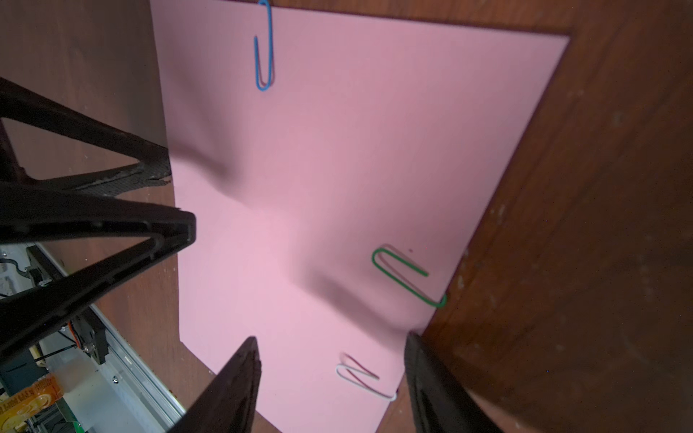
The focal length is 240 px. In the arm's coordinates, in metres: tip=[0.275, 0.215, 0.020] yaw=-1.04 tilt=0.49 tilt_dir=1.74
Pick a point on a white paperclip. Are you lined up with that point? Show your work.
White paperclip: at (366, 379)
Spot straight below the gripper: (350, 325)
Offset right in the picture ≈ 0.008 m
Offset up in the picture ≈ -0.026 m
Picture right, in the arm's axes = (cos(yaw), sin(yaw)) = (cos(-1.04), sin(-1.04)) = (0.506, -0.862)
Picture up, in the arm's axes = (-sin(yaw), cos(yaw)) = (0.862, 0.506)
Move = offset right × picture right + offset up × picture up = 0.008 × (0.506, -0.862) + (-0.026) × (0.862, 0.506) = (-0.018, -0.020) m
Goal = tip + move = (0.275, 0.215) + (-0.018, -0.020) = (0.257, 0.195) m
Length of the move = √((-0.018)² + (-0.020)²) = 0.027 m
Lined up (within 0.02 m)? 0.027 ≥ 0.02, so no
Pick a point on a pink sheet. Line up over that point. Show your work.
Pink sheet: at (338, 169)
Spot straight below the gripper: (350, 325)
Offset right in the picture ≈ -0.006 m
Offset up in the picture ≈ 0.064 m
Picture right, in the arm's axes = (cos(yaw), sin(yaw)) = (cos(-1.04), sin(-1.04)) = (0.506, -0.862)
Picture up, in the arm's axes = (-sin(yaw), cos(yaw)) = (0.862, 0.506)
Move = offset right × picture right + offset up × picture up = -0.006 × (0.506, -0.862) + 0.064 × (0.862, 0.506) = (0.052, 0.038) m
Goal = tip + move = (0.275, 0.215) + (0.052, 0.038) = (0.327, 0.253) m
Length of the move = √(0.052² + 0.038²) = 0.064 m
Lined up already (within 0.02 m)? 0.064 ≥ 0.02, so no
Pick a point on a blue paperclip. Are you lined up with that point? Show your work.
Blue paperclip: at (265, 49)
Spot straight below the gripper: (350, 325)
Offset right in the picture ≈ -0.037 m
Offset up in the picture ≈ 0.104 m
Picture right, in the arm's axes = (cos(yaw), sin(yaw)) = (cos(-1.04), sin(-1.04)) = (0.506, -0.862)
Picture up, in the arm's axes = (-sin(yaw), cos(yaw)) = (0.862, 0.506)
Move = offset right × picture right + offset up × picture up = -0.037 × (0.506, -0.862) + 0.104 × (0.862, 0.506) = (0.071, 0.085) m
Goal = tip + move = (0.275, 0.215) + (0.071, 0.085) = (0.346, 0.300) m
Length of the move = √(0.071² + 0.085²) = 0.111 m
Lined up (within 0.02 m)? 0.111 ≥ 0.02, so no
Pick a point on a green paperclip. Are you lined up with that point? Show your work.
Green paperclip: at (409, 278)
Spot straight below the gripper: (350, 325)
Offset right in the picture ≈ 0.023 m
Offset up in the picture ≈ 0.029 m
Picture right, in the arm's axes = (cos(yaw), sin(yaw)) = (cos(-1.04), sin(-1.04)) = (0.506, -0.862)
Picture up, in the arm's axes = (-sin(yaw), cos(yaw)) = (0.862, 0.506)
Move = offset right × picture right + offset up × picture up = 0.023 × (0.506, -0.862) + 0.029 × (0.862, 0.506) = (0.037, -0.005) m
Goal = tip + move = (0.275, 0.215) + (0.037, -0.005) = (0.312, 0.210) m
Length of the move = √(0.037² + (-0.005)²) = 0.037 m
Lined up (within 0.02 m)? 0.037 ≥ 0.02, so no
